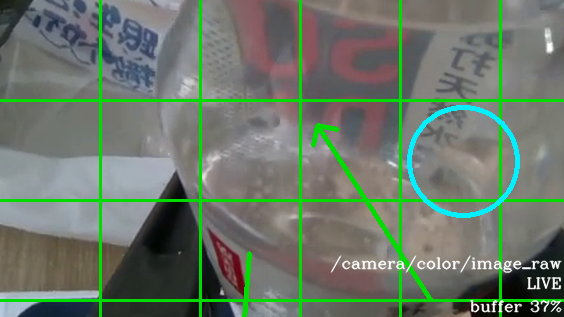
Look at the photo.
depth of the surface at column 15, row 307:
12.7 cm
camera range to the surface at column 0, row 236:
18.6 cm
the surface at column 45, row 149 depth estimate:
22.0 cm
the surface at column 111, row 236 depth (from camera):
18.9 cm
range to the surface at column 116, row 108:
27.4 cm
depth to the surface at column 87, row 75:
26.6 cm
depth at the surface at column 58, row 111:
23.9 cm
